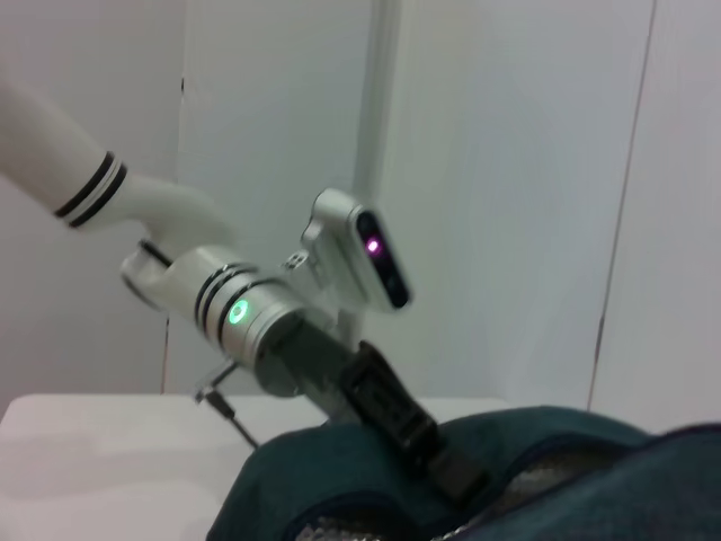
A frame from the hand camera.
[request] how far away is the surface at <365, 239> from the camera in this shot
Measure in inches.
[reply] 23.3 inches
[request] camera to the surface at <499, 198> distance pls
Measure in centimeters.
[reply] 88.4 centimeters
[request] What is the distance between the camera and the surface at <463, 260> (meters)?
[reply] 0.976 meters
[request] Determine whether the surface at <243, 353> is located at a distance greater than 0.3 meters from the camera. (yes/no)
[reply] Yes
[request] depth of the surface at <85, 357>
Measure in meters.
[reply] 1.537 meters
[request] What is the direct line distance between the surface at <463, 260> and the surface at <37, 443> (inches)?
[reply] 22.9 inches
